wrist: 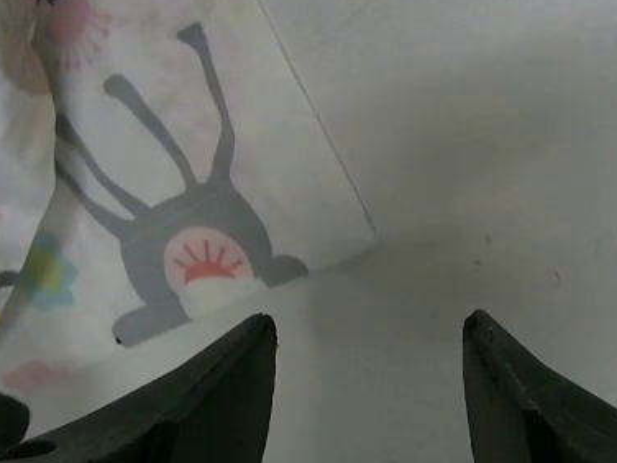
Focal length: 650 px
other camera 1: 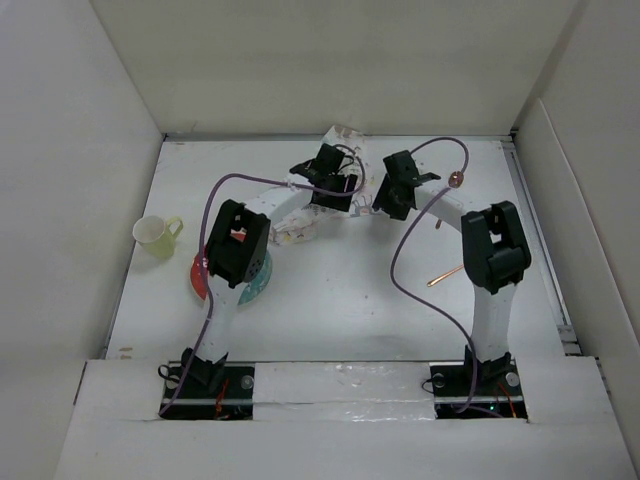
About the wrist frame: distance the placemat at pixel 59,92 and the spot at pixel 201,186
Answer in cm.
4.5
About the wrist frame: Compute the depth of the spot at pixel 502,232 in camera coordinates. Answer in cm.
14.6
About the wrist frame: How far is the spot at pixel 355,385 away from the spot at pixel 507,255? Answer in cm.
5.7
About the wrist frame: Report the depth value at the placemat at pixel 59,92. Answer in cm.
17.8
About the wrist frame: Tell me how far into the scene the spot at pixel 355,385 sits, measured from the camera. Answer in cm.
17.5
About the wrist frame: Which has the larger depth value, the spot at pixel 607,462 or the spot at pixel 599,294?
spot at pixel 599,294
